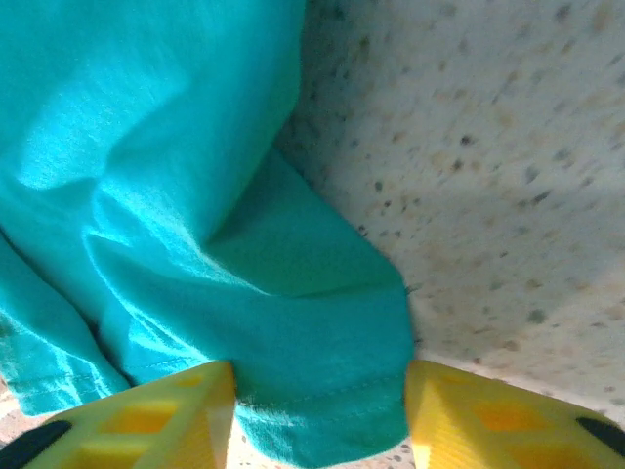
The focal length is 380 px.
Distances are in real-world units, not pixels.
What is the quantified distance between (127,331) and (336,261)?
0.078 metres

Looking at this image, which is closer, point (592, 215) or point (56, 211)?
point (592, 215)

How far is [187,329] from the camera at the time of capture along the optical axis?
0.094 m

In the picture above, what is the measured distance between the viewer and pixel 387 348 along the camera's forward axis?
9.4 cm

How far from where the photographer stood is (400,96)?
0.261ft

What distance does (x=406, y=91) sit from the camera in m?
0.079

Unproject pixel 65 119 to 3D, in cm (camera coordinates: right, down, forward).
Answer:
(-5.9, -2.8, 9.1)

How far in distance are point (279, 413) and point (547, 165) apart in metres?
0.082

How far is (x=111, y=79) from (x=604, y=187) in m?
0.102

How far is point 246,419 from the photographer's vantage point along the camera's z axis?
99mm

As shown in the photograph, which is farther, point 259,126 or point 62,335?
point 62,335

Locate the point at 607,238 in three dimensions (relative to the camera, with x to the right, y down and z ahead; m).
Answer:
(0.058, 0.000, 0.075)

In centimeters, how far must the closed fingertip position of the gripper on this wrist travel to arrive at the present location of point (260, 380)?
1.5

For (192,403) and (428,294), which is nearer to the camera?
(192,403)

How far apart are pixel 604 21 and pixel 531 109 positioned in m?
0.016

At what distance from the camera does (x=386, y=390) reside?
0.312ft

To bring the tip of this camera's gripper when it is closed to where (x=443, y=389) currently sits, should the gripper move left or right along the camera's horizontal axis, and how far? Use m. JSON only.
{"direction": "right", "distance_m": 0.024}

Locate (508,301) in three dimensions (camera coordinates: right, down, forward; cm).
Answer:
(4.5, 1.5, 8.8)

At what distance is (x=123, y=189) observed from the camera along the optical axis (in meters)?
0.082

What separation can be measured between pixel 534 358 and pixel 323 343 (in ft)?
0.167

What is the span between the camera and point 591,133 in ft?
0.228

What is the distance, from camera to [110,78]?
0.264 feet

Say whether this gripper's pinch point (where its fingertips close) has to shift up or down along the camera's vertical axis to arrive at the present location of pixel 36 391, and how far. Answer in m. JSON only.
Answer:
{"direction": "down", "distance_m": 0.032}

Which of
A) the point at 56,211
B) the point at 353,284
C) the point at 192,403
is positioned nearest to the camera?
the point at 192,403

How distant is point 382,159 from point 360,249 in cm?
2.2

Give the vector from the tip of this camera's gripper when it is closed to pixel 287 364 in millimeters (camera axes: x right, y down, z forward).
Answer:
(-8, -3, 1)

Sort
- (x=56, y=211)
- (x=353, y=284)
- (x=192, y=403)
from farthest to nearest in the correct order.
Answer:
(x=56, y=211), (x=353, y=284), (x=192, y=403)
